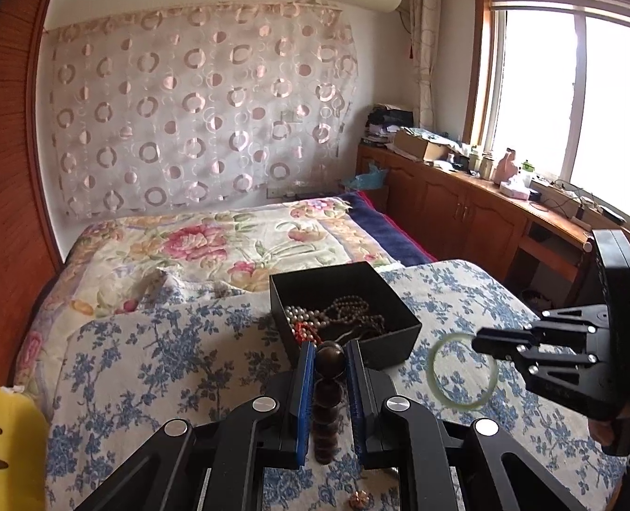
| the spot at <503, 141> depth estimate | 5.2 ft |
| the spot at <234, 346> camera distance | 1.0 ft |
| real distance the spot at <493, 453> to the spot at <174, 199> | 7.1 ft |
